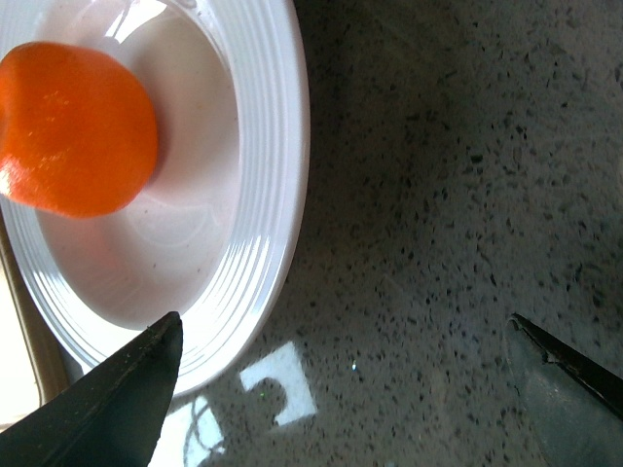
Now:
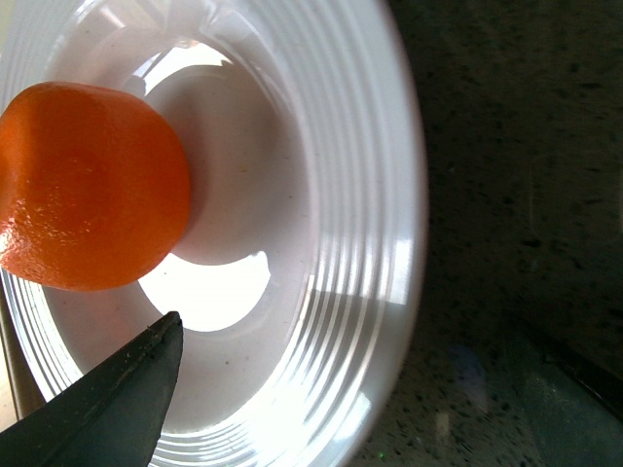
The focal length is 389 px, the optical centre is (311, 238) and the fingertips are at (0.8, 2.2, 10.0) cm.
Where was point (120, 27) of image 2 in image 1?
[91, 2]
